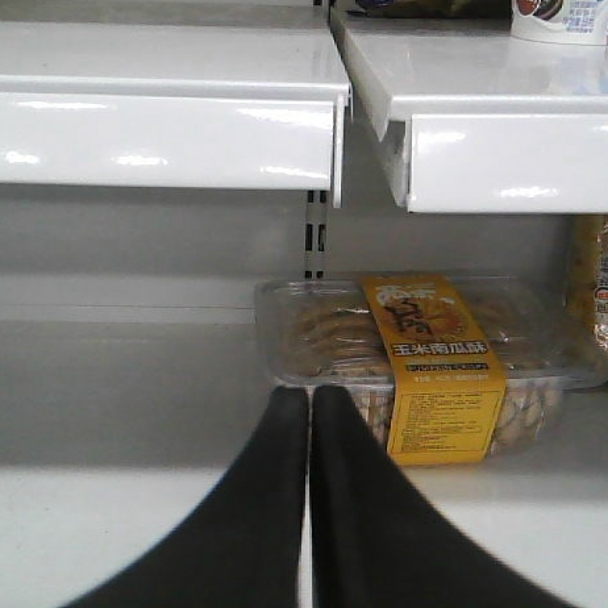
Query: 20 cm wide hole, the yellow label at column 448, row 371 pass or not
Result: yes
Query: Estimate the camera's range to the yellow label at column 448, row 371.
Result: 42.1 cm
